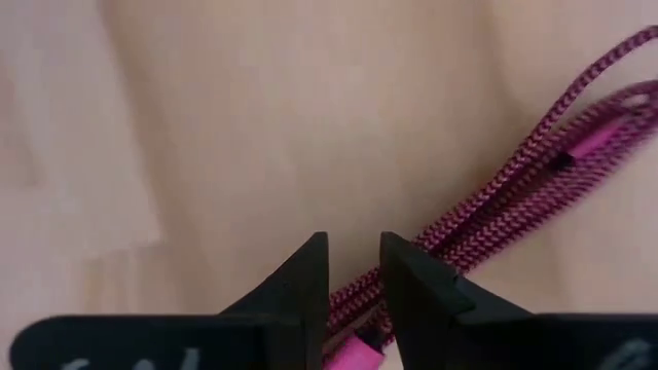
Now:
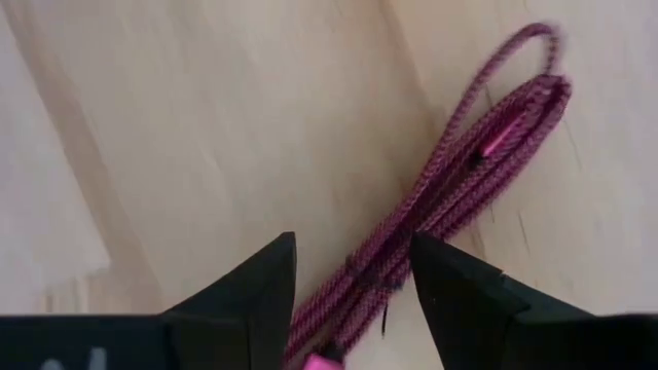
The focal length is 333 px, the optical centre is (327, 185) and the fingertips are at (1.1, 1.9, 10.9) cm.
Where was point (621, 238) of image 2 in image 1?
out of view
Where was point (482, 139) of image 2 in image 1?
[573, 140]
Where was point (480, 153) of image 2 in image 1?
[570, 154]
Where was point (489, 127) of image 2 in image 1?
[582, 129]
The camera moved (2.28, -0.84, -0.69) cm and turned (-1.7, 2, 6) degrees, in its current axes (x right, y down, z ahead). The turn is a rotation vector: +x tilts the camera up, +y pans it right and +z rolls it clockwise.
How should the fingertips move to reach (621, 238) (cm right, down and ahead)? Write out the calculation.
Same point in image 1: out of view, so can't triangulate
Estimated depth ≈ 12.1 cm
Right of the camera = (x - centre x) × depth / focal length = (621 - 327) × 12.1 / 333 = 10.7 cm
Down from the camera = (y - centre y) × depth / focal length = (238 - 185) × 12.1 / 333 = 1.9 cm
From the fingertips = (right, down, depth) - fingertips = (10.7, 1.9, 12.1) - (1.1, 1.9, 10.9) = (9.6, 0.0, 1.2) cm
If I closed now, would that point be between the fingertips? no
